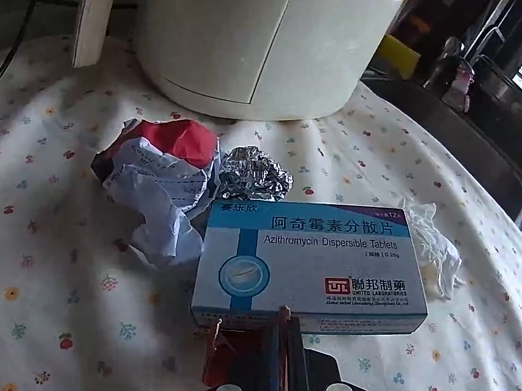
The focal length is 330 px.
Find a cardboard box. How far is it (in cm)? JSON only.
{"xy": [340, 265], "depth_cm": 14.6}
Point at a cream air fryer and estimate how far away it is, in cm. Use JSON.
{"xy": [271, 3], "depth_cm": 16.8}
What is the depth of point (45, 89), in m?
0.194
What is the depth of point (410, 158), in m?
0.302
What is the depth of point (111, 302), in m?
0.131
